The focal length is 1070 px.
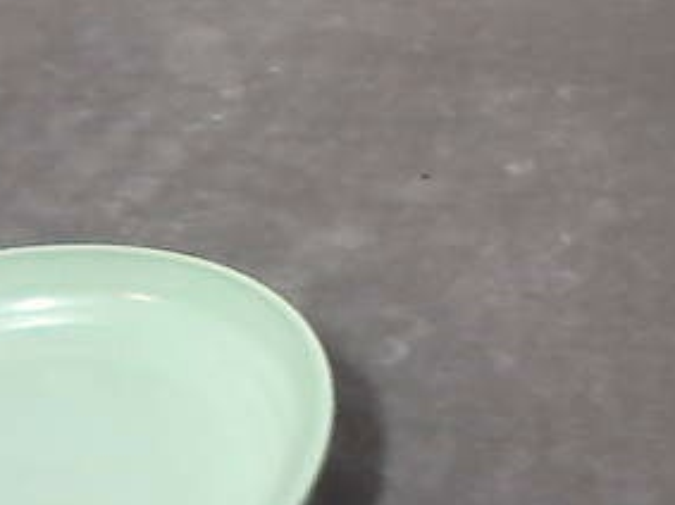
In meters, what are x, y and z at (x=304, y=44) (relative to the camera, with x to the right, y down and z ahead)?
(-0.018, -0.116, 0.614)

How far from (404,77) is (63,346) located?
26.0 centimetres

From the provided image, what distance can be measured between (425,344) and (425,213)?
0.302 ft

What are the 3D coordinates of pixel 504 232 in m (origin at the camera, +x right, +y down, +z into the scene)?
(0.064, -0.008, 0.414)

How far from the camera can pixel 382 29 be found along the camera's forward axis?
2.058 feet

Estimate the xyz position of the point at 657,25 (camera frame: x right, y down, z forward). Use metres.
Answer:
(0.179, -0.130, 0.594)

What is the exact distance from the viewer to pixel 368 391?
337 millimetres

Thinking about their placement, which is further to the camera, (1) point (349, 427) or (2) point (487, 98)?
(2) point (487, 98)

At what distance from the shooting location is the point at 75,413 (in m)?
0.339

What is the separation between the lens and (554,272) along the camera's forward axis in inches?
15.12

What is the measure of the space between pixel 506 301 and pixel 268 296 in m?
0.087

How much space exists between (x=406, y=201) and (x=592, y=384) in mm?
143

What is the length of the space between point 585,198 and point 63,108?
27.2cm

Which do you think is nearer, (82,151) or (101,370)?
(101,370)

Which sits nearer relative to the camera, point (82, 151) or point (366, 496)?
point (366, 496)

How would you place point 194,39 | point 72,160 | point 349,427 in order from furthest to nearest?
point 194,39 > point 72,160 > point 349,427

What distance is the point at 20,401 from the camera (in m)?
0.348

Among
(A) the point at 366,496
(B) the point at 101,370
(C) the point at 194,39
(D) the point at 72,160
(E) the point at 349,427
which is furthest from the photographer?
(C) the point at 194,39

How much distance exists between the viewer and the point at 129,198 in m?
0.471

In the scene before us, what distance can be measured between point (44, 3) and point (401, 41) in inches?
9.58

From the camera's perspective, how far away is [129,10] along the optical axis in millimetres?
688

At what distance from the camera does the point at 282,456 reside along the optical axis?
30.1cm

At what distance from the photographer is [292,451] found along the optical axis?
11.66 inches
